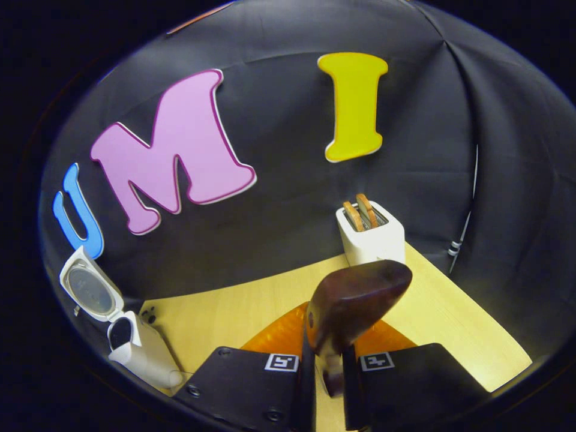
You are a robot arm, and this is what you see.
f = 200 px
Comparing how far the surface at (165, 284) and the surface at (278, 104) are from the camera, the nearer is the surface at (278, 104).
The camera sees the surface at (432, 290) at a depth of 322 millimeters.
The camera is separated from the surface at (247, 214) by 442 millimeters.
Measured point to point, the surface at (354, 236) and the surface at (165, 284) are 633 millimeters apart.
Measured from the camera, the surface at (464, 155) is 348 millimeters away.
